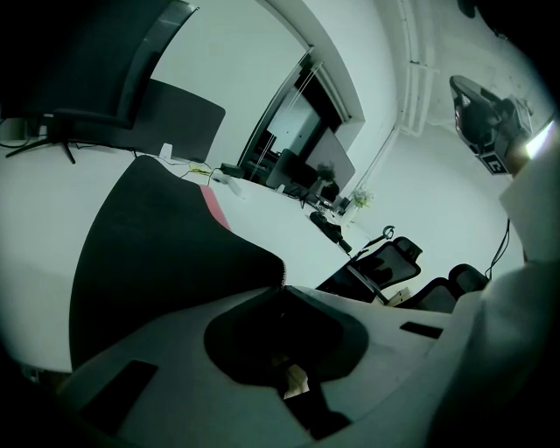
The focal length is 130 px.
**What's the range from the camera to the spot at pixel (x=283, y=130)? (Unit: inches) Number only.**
38.1

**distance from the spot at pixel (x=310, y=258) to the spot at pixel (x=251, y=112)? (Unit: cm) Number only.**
85.1

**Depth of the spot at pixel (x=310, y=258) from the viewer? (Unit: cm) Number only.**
37.9

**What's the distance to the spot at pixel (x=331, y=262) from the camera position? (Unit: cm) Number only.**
43.2

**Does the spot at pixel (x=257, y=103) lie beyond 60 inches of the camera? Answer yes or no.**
no

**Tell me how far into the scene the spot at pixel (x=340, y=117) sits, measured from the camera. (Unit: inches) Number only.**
43.8

